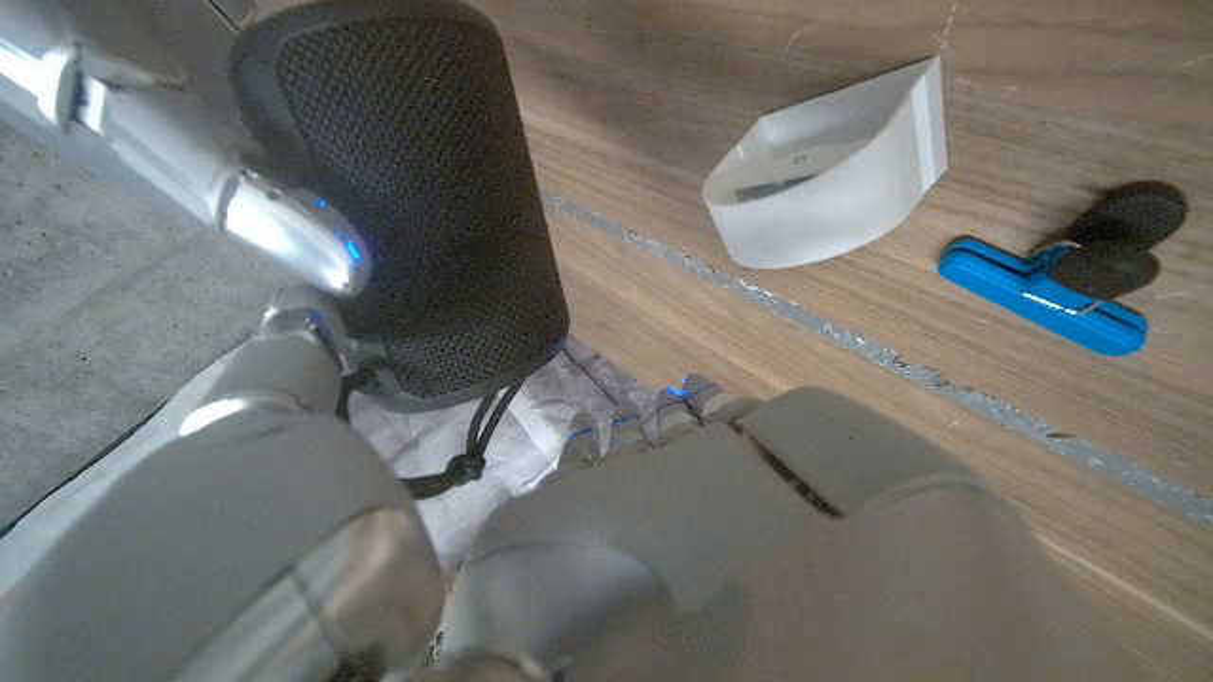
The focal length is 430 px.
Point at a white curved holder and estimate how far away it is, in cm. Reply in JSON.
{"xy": [832, 161], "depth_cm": 16.0}
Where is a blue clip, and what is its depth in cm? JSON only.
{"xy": [1043, 294], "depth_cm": 18.3}
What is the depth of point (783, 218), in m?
0.164
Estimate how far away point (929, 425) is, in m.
0.296
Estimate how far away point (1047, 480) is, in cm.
26.3
